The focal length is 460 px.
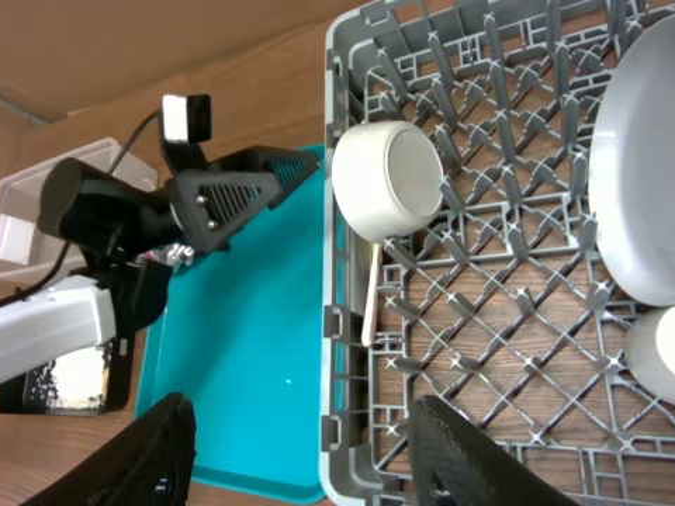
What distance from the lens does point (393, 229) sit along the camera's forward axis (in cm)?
41.1

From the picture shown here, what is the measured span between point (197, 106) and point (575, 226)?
359 mm

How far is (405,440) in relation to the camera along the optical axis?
1.451 ft

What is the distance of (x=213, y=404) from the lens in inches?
21.96

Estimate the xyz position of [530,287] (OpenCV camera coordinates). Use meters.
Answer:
(0.178, 0.032, 0.438)

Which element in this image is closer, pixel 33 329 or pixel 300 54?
pixel 33 329

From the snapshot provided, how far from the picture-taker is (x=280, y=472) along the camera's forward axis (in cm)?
49.5

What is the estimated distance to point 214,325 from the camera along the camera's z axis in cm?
59.0

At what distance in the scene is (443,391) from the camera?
17.22 inches

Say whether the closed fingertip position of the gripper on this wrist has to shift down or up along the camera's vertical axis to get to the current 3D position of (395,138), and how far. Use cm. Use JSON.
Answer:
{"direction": "up", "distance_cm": 13.6}

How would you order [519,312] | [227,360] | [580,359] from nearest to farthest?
[580,359], [519,312], [227,360]

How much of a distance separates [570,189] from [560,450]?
227 mm

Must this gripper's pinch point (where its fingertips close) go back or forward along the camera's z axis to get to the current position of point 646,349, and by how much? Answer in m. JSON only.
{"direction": "forward", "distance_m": 0.225}

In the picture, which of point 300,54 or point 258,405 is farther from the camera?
point 300,54

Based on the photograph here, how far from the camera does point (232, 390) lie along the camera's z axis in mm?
551

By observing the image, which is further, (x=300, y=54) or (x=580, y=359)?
(x=300, y=54)

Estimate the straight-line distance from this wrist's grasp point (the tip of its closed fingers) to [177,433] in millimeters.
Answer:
24

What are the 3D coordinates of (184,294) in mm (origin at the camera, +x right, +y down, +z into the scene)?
(-215, 58, 627)

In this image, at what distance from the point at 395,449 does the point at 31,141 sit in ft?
3.261

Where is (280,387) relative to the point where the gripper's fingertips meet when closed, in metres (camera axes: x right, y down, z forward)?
(-0.058, 0.121, 0.429)

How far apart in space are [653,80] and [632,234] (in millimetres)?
111

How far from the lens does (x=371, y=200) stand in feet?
1.306

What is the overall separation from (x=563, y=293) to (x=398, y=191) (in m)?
0.176

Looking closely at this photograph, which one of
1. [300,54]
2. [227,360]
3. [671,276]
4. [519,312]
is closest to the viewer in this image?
[671,276]

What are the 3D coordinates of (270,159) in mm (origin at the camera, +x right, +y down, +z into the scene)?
(-65, -90, 436)

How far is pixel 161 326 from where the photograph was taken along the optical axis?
24.75 inches

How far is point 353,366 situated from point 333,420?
62 mm
